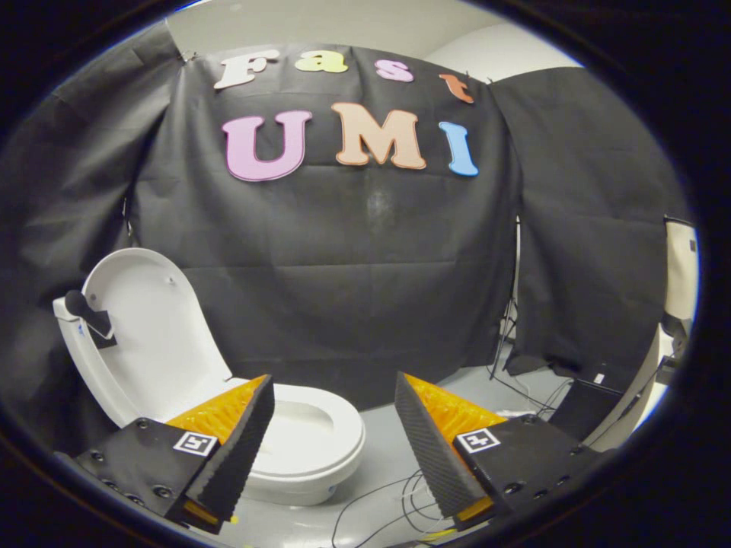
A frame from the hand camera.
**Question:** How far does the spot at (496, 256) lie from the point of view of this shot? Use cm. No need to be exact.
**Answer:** About 97 centimeters.

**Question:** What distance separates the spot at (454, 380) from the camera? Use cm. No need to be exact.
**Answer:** About 104 centimeters.

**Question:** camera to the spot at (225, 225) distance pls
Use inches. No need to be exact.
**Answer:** About 27 inches.

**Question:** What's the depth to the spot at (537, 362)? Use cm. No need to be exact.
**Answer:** About 106 centimeters.

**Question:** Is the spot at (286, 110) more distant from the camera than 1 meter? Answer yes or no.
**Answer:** No.

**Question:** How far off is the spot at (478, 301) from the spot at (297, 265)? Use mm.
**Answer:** About 734 millimeters.

